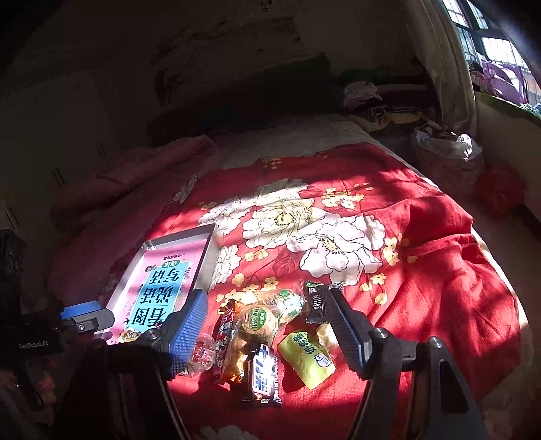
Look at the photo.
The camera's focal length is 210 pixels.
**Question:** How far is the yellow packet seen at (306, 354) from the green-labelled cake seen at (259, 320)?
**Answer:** 2.4in

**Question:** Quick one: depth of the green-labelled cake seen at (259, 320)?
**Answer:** 7.7in

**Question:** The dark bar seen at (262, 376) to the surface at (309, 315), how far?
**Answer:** 3.3in

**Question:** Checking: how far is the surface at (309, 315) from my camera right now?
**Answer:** 8.4in

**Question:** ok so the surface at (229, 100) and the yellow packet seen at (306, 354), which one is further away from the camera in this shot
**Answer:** The surface at (229, 100)

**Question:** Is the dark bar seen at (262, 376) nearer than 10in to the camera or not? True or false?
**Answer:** True

